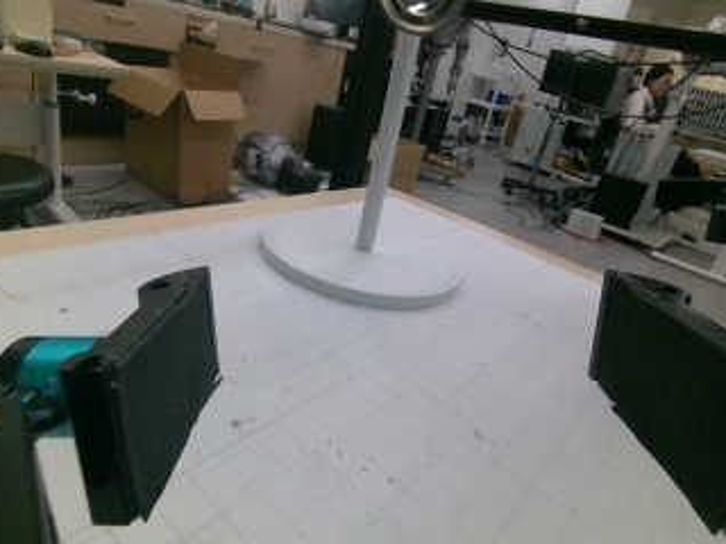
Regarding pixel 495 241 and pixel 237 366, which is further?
pixel 495 241

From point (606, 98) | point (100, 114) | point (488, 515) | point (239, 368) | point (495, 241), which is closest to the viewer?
point (488, 515)

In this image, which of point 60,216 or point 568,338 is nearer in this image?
point 568,338

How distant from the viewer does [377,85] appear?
161.2 centimetres

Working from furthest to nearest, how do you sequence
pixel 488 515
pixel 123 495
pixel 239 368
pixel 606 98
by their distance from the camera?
pixel 606 98
pixel 239 368
pixel 488 515
pixel 123 495

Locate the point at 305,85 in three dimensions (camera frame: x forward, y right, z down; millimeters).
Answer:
(3248, -384, -1238)

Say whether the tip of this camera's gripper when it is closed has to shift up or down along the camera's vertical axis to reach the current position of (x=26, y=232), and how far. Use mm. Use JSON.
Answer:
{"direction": "up", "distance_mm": 42}

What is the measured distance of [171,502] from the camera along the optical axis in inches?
8.64

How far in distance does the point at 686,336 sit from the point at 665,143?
13.083 ft

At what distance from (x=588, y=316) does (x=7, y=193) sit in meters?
1.092

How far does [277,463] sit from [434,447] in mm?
92

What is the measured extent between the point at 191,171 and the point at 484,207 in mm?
1963

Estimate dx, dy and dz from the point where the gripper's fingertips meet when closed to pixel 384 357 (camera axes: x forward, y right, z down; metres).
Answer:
(0.246, 0.008, 0.055)

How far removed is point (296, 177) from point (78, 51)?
1213 millimetres

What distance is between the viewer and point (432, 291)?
450 mm

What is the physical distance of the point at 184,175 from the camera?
2.256 meters

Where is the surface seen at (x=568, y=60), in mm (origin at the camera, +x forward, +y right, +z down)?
(3436, 1431, -1480)

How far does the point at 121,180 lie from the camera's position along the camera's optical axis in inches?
95.70

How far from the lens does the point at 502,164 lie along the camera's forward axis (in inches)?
193.50

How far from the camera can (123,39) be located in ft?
7.612

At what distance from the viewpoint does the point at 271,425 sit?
276mm

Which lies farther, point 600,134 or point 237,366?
point 600,134

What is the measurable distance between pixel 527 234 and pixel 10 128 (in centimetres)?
261.8

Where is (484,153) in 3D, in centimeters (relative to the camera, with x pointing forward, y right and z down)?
(495.0, 121.4, -119.4)

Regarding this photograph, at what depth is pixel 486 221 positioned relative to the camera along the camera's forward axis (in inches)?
121.58

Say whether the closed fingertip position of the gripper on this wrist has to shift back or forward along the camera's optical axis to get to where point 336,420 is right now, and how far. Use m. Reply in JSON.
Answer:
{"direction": "forward", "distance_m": 0.176}

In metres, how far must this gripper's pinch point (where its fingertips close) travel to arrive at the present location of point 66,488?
0.193
